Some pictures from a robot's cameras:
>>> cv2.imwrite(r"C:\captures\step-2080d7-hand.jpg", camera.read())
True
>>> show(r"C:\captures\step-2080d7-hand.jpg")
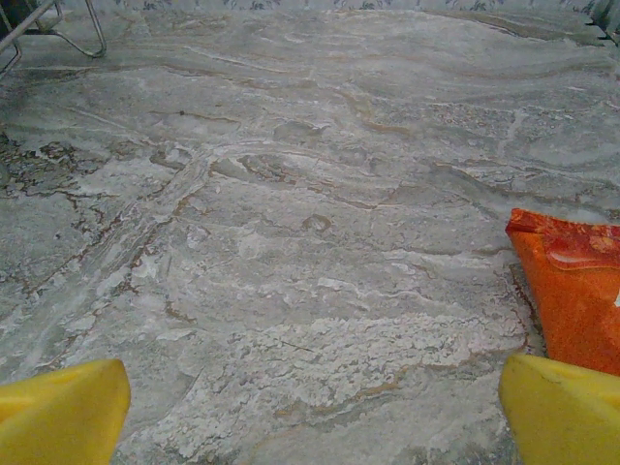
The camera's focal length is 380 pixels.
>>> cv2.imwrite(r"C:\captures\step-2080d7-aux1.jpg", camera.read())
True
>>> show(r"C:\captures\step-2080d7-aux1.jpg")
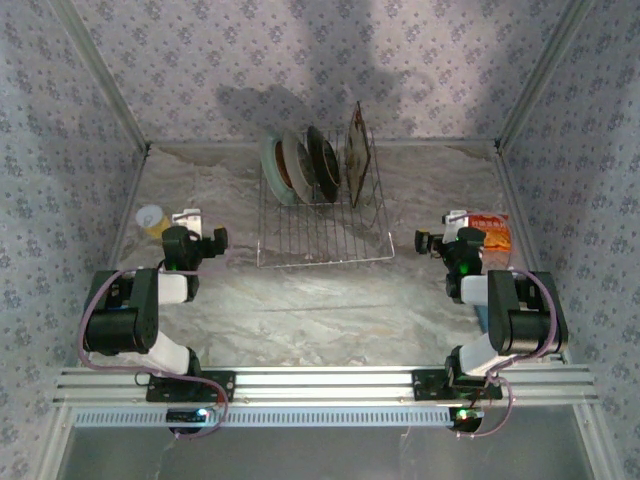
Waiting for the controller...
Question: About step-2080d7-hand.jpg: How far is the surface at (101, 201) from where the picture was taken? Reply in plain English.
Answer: The depth is 211 millimeters.

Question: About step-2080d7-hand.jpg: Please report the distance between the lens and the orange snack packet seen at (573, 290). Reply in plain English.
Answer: Estimated at 140 millimeters.

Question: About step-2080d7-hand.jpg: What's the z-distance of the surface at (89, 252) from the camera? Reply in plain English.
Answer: The camera is 190 millimeters from the surface at (89, 252).

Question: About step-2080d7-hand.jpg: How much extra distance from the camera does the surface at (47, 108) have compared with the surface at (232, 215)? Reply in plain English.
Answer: Looks like 64 millimeters.

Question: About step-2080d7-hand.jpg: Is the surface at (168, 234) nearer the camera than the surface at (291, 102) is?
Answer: yes

